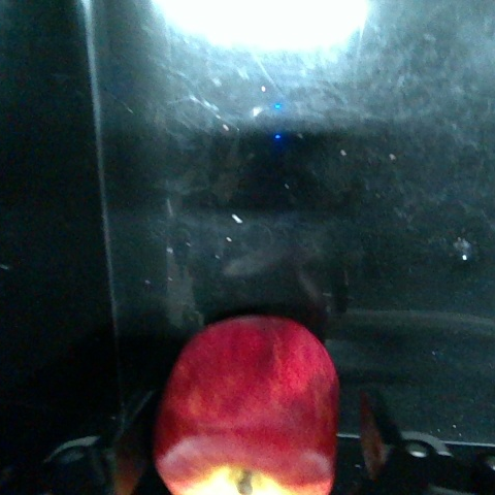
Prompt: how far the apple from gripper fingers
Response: 4 centimetres

